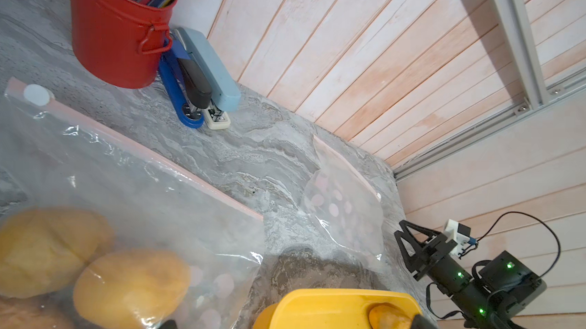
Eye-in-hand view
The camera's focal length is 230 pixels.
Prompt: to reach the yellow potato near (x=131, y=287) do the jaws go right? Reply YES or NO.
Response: NO

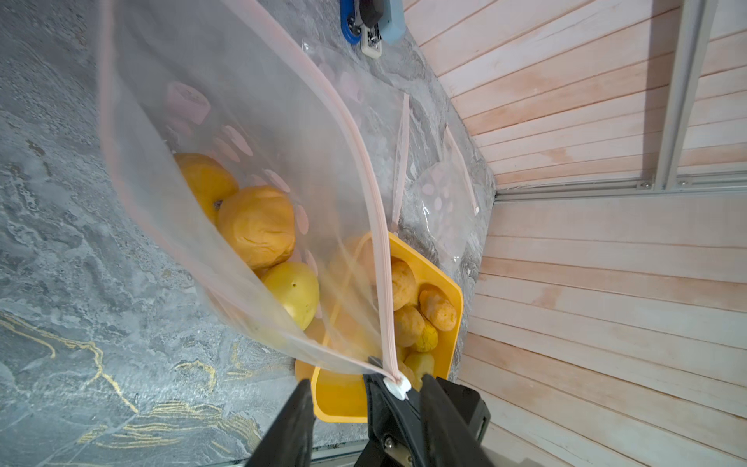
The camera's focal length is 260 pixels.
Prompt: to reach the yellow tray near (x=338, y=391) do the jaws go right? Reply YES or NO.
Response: NO

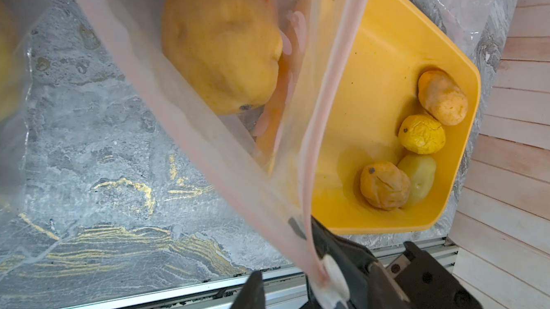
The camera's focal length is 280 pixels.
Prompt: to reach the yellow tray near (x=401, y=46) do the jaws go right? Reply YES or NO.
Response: YES

